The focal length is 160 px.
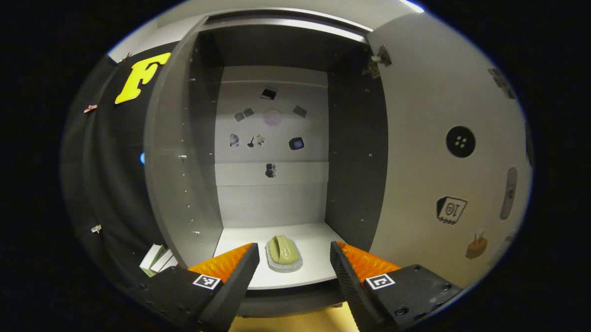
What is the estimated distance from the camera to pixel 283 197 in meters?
0.50

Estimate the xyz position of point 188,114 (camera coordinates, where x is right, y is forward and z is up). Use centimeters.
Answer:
(-20.1, 23.7, 11.4)

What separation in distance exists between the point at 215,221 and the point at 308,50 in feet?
1.98

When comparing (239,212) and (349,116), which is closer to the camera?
(349,116)

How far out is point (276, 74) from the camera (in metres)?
0.46

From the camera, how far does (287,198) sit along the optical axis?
0.50 m

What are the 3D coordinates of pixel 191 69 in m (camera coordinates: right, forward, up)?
(-0.194, 0.196, 0.210)

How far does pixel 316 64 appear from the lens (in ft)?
1.39

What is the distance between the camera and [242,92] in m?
0.44

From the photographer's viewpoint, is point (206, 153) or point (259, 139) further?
point (259, 139)

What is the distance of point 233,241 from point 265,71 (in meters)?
0.62

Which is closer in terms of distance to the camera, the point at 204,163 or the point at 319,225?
the point at 204,163

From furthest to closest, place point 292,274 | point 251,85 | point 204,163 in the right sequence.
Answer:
point 251,85 > point 204,163 > point 292,274

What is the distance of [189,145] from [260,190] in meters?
0.28

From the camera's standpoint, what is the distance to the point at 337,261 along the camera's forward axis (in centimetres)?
11.0

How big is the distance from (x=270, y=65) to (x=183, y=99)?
14.74 inches

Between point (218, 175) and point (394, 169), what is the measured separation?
0.46 meters

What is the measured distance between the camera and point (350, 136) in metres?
0.39

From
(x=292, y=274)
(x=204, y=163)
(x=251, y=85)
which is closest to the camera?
(x=292, y=274)

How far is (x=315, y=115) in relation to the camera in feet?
1.65

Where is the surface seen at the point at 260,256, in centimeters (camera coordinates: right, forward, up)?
(-9.0, 34.0, -26.3)

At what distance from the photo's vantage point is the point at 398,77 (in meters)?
0.19

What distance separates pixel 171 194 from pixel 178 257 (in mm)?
116
